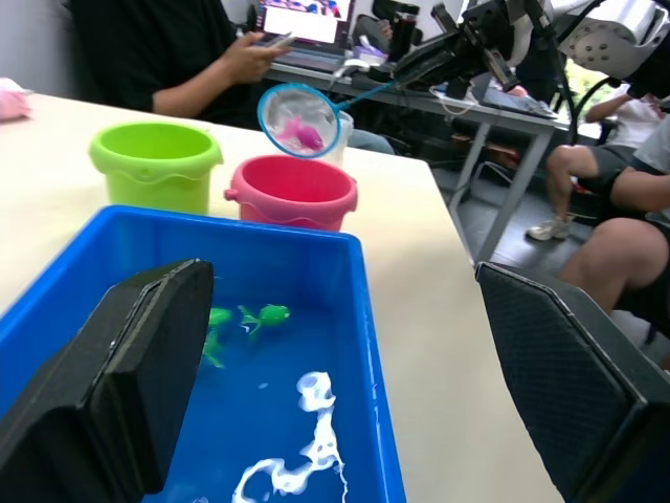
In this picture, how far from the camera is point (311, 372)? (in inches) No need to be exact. 11
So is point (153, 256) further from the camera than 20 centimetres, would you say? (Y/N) Y
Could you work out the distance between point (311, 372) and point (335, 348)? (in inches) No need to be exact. 1
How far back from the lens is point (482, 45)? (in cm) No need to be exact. 36
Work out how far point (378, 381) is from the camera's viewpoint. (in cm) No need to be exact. 20
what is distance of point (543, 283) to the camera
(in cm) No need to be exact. 7
